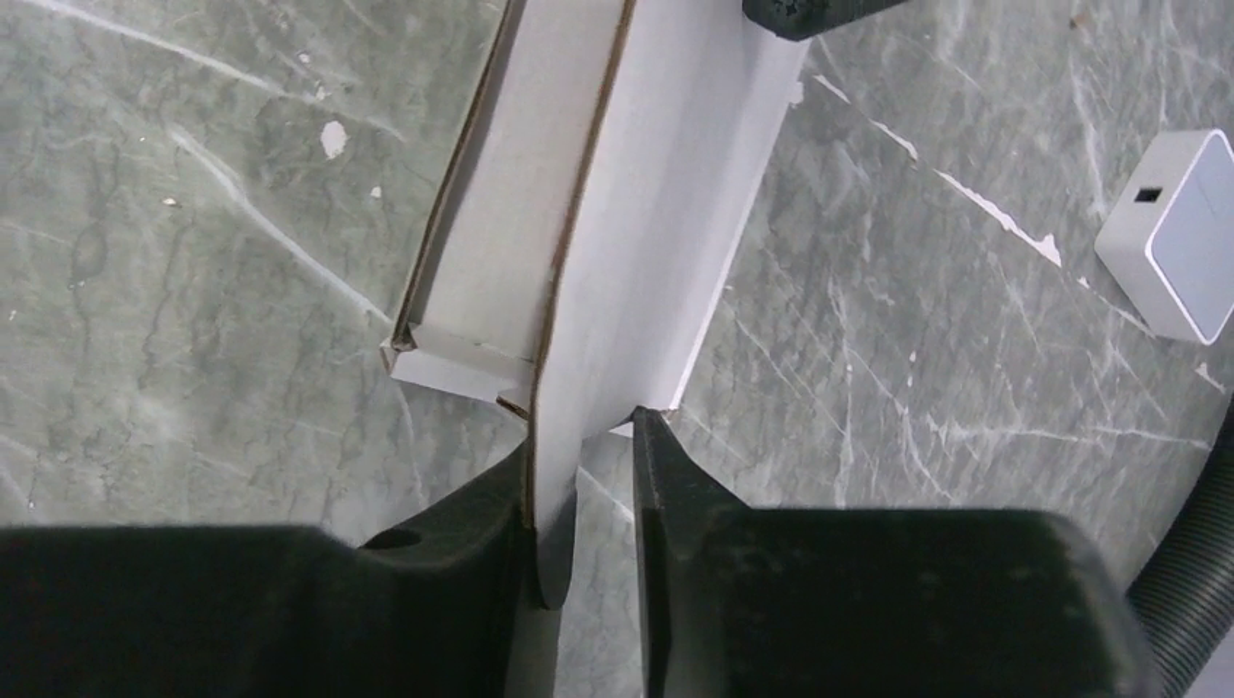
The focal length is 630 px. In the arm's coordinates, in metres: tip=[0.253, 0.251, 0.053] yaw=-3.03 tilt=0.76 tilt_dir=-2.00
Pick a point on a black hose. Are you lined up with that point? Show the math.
Black hose: at (1180, 595)
Spot straight below the gripper: (540, 373)
Gap right in the picture ≈ 0.397 m
Gap up in the picture ≈ -0.188 m
Picture right, in the arm's axes = (cos(yaw), sin(yaw)) = (cos(-3.03), sin(-3.03)) = (-0.994, -0.111)
Picture up, in the arm's axes = (-sin(yaw), cos(yaw)) = (0.111, -0.994)
Move = gap right × picture right + gap up × picture up = 0.397 × (-0.994, -0.111) + (-0.188) × (0.111, -0.994) = (-0.415, 0.143) m
Goal = tip + move = (0.253, 0.251) + (-0.415, 0.143) = (-0.162, 0.394) m
Length of the move = √((-0.415)² + 0.143²) = 0.439 m
Lined up (within 0.02 m)? 0.439 ≥ 0.02, so no
